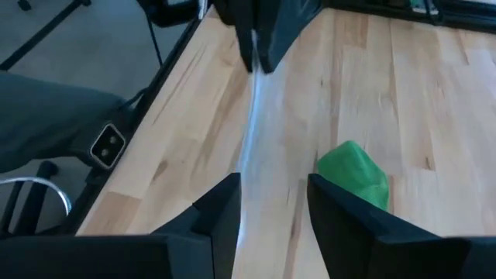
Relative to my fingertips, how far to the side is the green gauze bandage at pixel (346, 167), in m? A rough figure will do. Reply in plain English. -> To be in line with the green gauze bandage at pixel (346, 167), the fingertips should slide 0.10 meters right.
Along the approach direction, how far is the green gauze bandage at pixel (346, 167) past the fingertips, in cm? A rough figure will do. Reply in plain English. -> Counting only the direction the gripper points, the green gauze bandage at pixel (346, 167) is ahead of the jaw tips by 16 centimeters.
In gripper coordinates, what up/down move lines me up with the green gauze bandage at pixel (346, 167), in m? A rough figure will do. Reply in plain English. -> In gripper coordinates, the vertical correction needed to align with the green gauze bandage at pixel (346, 167) is 0.07 meters down.
